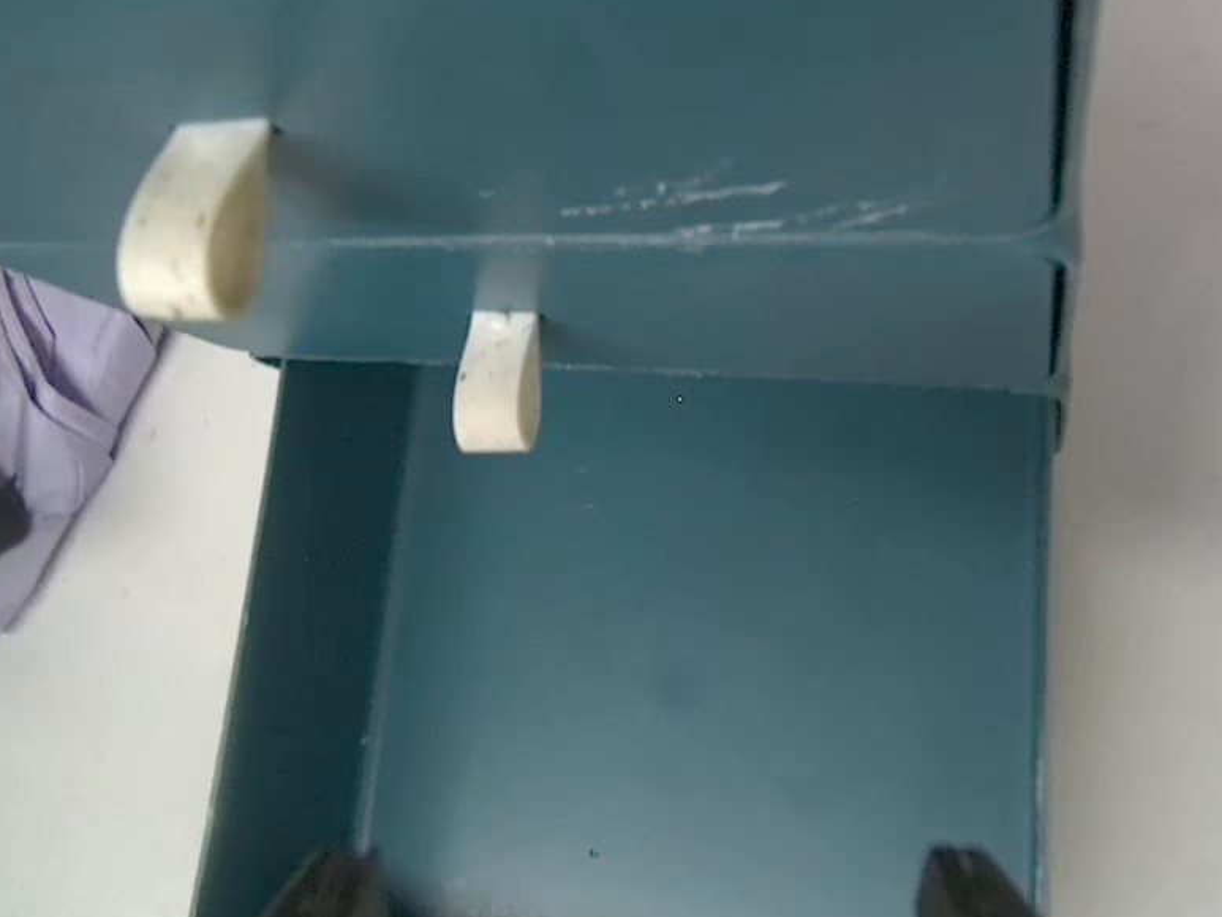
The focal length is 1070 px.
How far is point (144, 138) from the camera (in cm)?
12.9
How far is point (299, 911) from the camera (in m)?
0.084
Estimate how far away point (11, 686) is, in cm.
34.8
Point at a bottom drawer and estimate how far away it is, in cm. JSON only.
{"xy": [644, 674], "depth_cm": 27.4}
